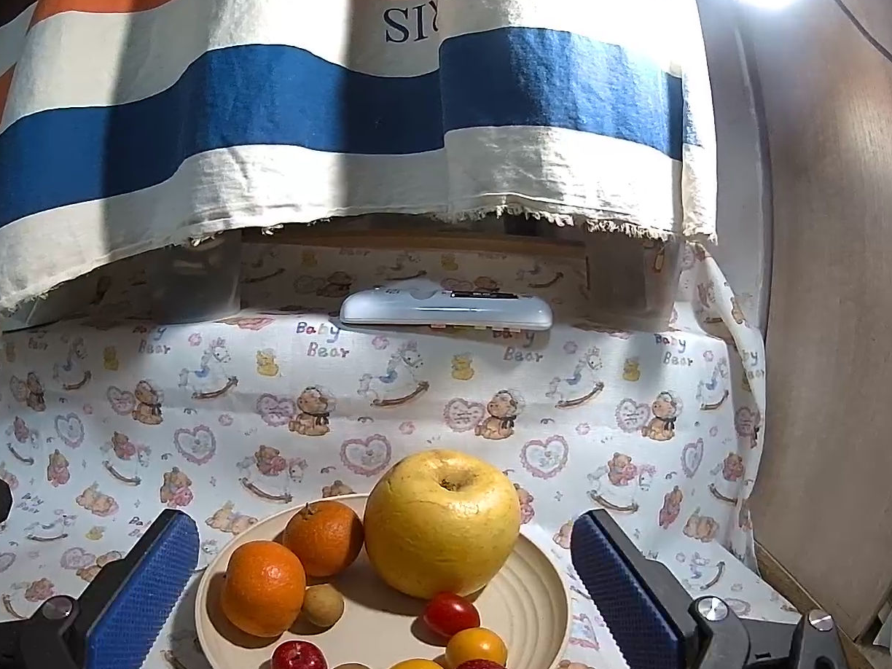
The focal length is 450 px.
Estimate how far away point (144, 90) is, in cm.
22.1
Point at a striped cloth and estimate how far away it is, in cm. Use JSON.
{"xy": [80, 83], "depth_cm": 18.2}
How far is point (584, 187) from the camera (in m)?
0.209
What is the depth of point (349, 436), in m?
0.315
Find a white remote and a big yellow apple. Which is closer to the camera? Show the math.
White remote: at (416, 303), depth ≈ 28.6 cm
Big yellow apple: at (441, 523), depth ≈ 21.1 cm
Compare the depths: 21.1 < 28.6
Closer: big yellow apple
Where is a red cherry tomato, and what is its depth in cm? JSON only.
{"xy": [449, 612], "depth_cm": 20.1}
